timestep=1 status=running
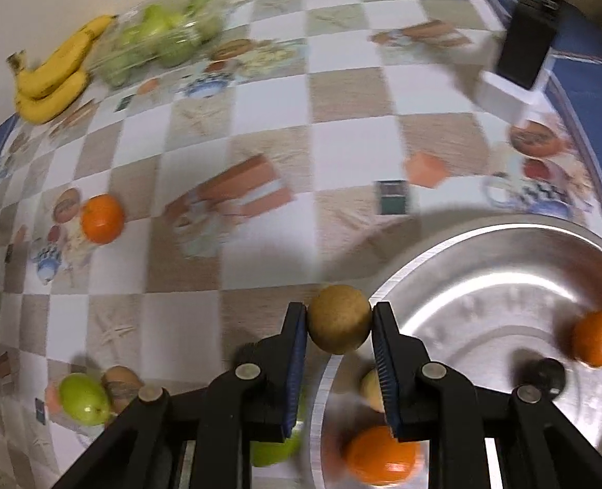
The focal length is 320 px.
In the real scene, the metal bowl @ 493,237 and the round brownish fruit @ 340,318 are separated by 0.10 meters, point to point.
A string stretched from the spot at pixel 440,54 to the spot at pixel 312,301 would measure 0.26 meters.
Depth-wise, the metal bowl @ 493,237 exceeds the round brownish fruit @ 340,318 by 0.04 meters.
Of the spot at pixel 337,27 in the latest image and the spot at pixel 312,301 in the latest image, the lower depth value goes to the spot at pixel 312,301 in the latest image.
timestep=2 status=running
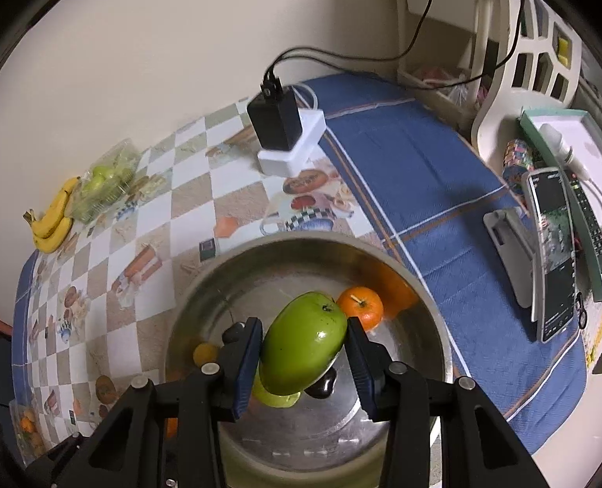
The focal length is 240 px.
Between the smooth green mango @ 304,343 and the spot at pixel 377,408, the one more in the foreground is the spot at pixel 377,408.
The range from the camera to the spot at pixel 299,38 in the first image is 0.28 meters.
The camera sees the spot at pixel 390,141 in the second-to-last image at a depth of 0.22 meters.
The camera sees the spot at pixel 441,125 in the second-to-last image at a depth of 0.21 meters.
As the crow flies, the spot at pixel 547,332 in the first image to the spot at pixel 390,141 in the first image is 0.17 meters.
